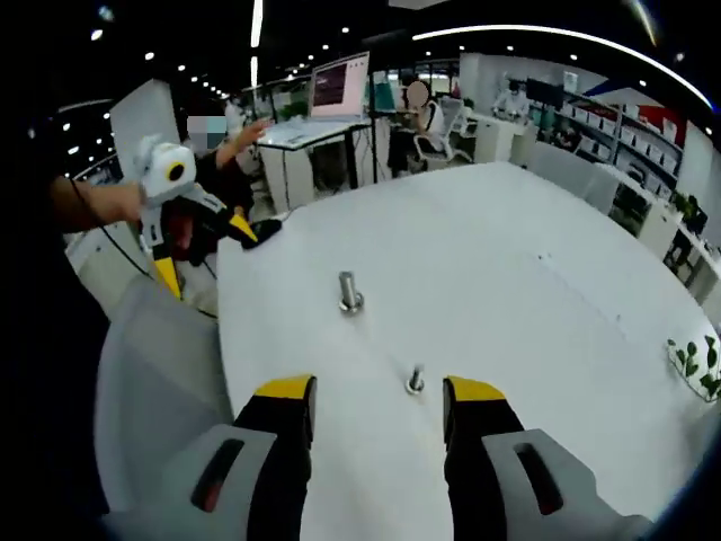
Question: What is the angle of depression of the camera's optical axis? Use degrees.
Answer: Approximately 41°

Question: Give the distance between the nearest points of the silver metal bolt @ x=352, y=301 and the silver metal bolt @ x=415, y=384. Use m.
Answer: Approximately 0.123 metres

